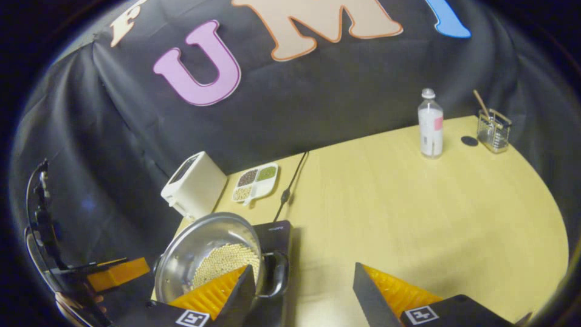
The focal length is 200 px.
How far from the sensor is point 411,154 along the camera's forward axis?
496 mm

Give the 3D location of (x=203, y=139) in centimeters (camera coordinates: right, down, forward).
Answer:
(-32.6, -11.0, 67.9)

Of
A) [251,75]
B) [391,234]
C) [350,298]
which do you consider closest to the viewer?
[350,298]

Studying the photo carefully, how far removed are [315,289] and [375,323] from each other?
29.0 cm

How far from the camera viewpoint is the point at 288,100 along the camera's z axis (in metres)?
0.545

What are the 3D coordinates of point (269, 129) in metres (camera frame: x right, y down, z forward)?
(-0.068, -0.125, 0.625)

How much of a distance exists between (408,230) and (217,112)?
2.135ft

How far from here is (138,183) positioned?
759 millimetres

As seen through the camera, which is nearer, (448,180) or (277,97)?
(448,180)

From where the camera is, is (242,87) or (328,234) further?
(242,87)

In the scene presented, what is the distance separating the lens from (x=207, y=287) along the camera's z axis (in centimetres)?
9.0

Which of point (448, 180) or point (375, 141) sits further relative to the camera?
point (375, 141)

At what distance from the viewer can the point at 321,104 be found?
0.540 metres

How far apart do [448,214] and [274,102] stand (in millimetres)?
560

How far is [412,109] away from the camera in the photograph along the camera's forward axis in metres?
0.497

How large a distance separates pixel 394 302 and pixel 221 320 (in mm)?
93

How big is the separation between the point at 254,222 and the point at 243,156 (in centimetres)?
29.8

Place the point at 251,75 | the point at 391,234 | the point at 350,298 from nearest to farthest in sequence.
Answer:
the point at 350,298 < the point at 391,234 < the point at 251,75

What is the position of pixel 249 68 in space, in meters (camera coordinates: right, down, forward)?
(-0.116, -0.303, 0.481)

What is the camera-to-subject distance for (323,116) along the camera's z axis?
569mm

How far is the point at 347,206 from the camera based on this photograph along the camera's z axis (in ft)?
1.470

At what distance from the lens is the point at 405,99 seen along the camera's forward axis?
0.482 m

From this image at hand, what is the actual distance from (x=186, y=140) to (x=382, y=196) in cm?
70.5
